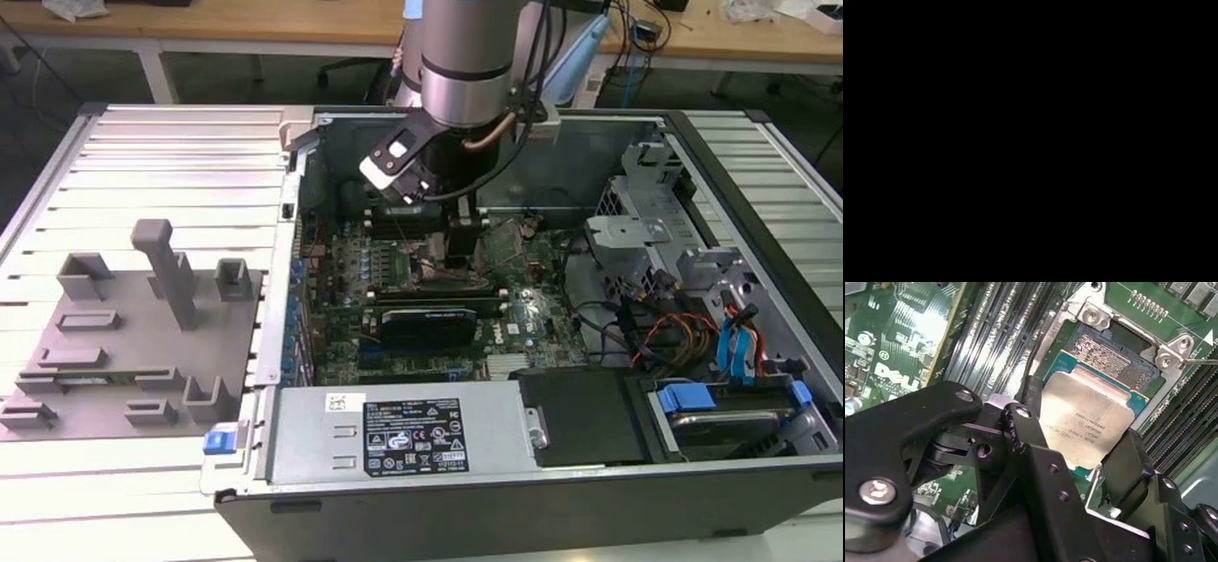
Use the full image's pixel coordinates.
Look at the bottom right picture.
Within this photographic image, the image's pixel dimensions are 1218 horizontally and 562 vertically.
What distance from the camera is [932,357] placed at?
186 mm

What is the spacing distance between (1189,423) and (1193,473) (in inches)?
1.57

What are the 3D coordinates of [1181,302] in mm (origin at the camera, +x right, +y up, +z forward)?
(76, 60, 158)

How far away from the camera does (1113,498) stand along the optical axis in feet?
0.433

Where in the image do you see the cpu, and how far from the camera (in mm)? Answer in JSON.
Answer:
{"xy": [1083, 409], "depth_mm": 140}

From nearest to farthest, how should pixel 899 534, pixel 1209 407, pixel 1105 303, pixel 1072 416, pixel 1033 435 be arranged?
pixel 899 534 → pixel 1033 435 → pixel 1072 416 → pixel 1105 303 → pixel 1209 407

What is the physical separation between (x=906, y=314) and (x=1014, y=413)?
103 mm

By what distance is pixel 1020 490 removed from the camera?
3.51 inches

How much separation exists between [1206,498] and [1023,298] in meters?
0.159

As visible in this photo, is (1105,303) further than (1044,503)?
Yes

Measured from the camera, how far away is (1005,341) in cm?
17.5

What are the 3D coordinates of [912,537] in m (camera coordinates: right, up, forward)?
(-0.104, -0.101, 0.283)

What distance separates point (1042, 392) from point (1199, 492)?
0.434ft

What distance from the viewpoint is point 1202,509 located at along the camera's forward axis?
0.357ft

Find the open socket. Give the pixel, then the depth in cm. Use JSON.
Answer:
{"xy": [1111, 353], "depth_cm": 17.1}

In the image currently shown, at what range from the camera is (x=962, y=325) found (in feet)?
0.543

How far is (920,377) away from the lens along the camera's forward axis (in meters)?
0.193

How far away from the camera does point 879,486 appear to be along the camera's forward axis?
0.207 ft

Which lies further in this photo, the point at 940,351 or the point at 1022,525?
the point at 940,351
